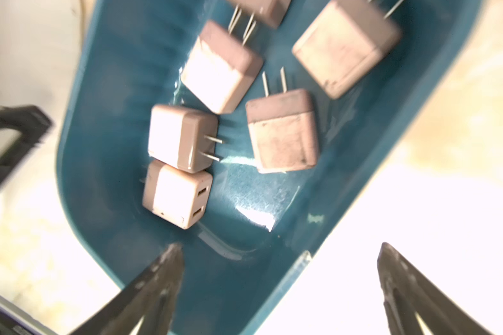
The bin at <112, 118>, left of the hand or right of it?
I'm going with left.
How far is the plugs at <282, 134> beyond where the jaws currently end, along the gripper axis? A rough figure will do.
6 centimetres along the approach axis.
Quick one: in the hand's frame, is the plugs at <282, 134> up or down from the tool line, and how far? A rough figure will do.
Go 3 centimetres up.
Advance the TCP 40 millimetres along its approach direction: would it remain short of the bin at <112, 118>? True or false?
true
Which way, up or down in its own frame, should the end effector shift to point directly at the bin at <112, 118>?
You'd move up.
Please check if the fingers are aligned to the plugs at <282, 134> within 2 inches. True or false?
true
